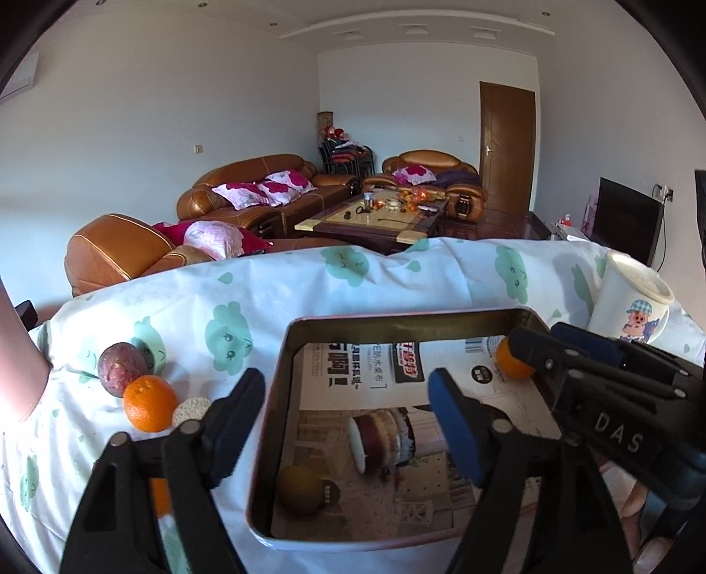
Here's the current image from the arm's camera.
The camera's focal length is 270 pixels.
- measured depth of the brown-green round fruit at pixel (300, 488): 0.121 m
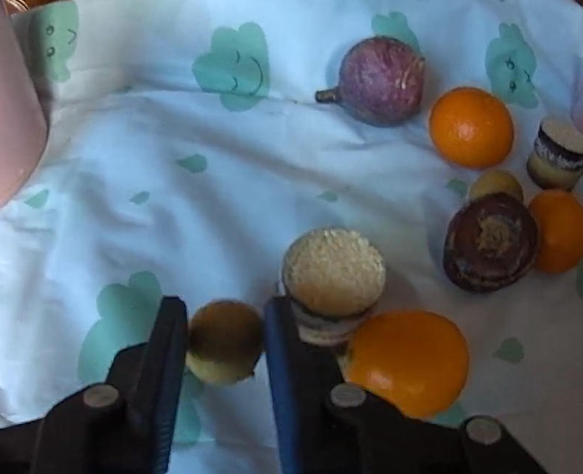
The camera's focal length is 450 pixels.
- measured depth of the small yellow-brown fruit at pixel (224, 340): 0.119 m
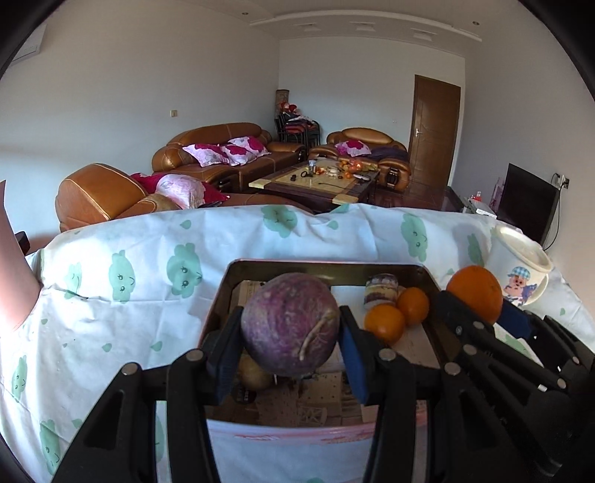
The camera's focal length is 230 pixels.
- measured depth of the tray at pixel (428, 275): 0.199 m
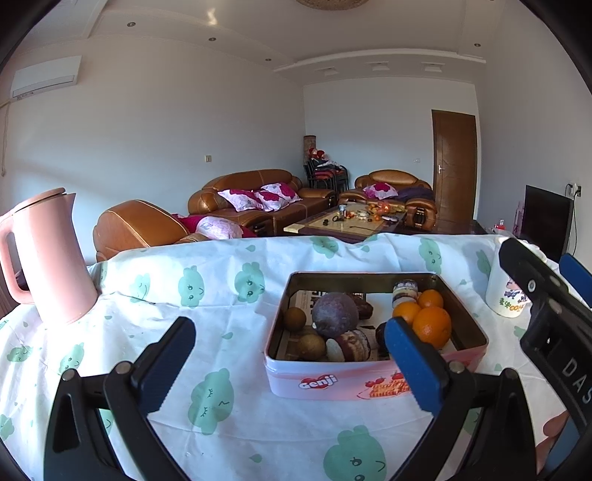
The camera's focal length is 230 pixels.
- measured depth of the pink rectangular metal biscuit tin at pixel (374, 386): 0.147 m
